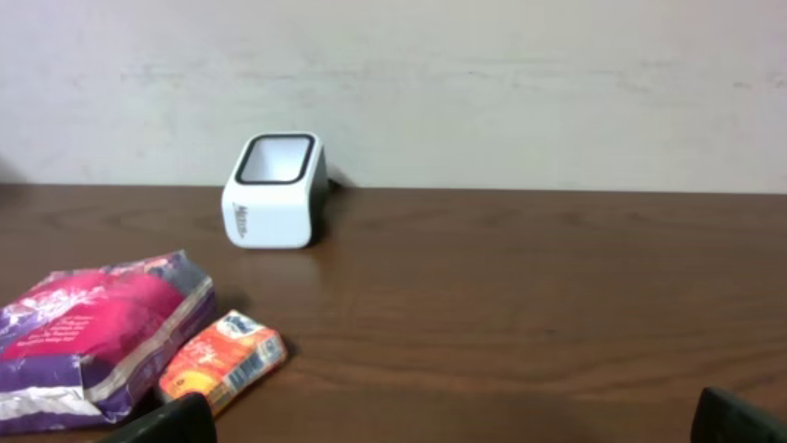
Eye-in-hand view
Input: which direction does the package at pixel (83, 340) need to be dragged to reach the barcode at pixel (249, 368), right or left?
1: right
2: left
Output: 1
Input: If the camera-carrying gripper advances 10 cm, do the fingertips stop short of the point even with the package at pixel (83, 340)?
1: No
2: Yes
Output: 2
